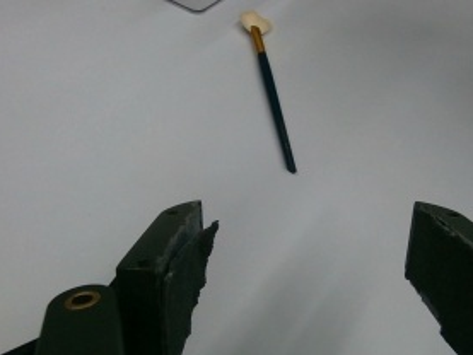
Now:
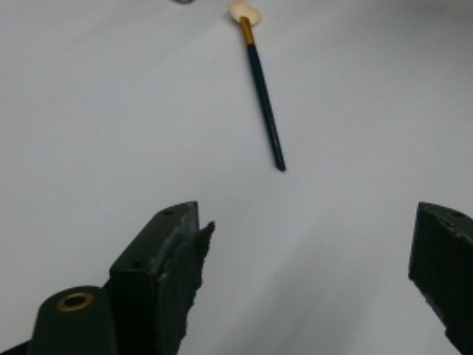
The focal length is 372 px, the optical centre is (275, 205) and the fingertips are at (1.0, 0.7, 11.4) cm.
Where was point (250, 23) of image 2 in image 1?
[260, 32]
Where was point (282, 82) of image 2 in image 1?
[292, 88]
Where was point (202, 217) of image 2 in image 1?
[206, 217]
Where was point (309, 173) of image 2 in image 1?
[316, 175]
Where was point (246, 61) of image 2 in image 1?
[256, 67]
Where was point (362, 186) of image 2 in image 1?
[367, 189]
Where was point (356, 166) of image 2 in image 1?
[361, 169]
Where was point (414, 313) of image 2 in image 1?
[410, 312]
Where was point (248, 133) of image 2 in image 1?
[259, 137]
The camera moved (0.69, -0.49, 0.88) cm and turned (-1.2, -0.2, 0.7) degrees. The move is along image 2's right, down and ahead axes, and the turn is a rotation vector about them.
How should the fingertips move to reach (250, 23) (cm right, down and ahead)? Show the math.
In image 1: (260, 32)
Lens distortion: small
With the camera's turn undone = (260, 32) rotated by (1.2, 0.2, -0.7) degrees = (259, 23)
Disparity in x = 259 - 250 = 9 px, too small to triangulate
Depth by eye ~ 28.1 cm
Right of the camera ~ -1.9 cm
Down from the camera ~ -13.9 cm
From the fingertips = (right, down, depth) - fingertips = (-1.9, -13.9, 28.1) - (1.0, 0.7, 11.4) = (-2.9, -14.6, 16.7) cm
Is that point where the fingertips would close? no
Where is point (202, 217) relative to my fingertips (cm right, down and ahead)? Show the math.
In image 1: (206, 217)
Lens distortion: small
With the camera's turn undone = (206, 217) rotated by (1.2, 0.2, -0.7) degrees = (207, 210)
Disparity in y = 210 - 217 = -7 px, too small to triangulate
Depth by eye ~ 19.8 cm
Right of the camera = (x - centre x) * depth / focal length = (202 - 275) * 19.8 / 372 = -3.9 cm
Down from the camera = (y - centre y) * depth / focal length = (217 - 205) * 19.8 / 372 = 0.6 cm
From the fingertips = (right, down, depth) - fingertips = (-3.9, 0.6, 19.8) - (1.0, 0.7, 11.4) = (-4.9, -0.1, 8.4) cm
Is that point where the fingertips would close? no
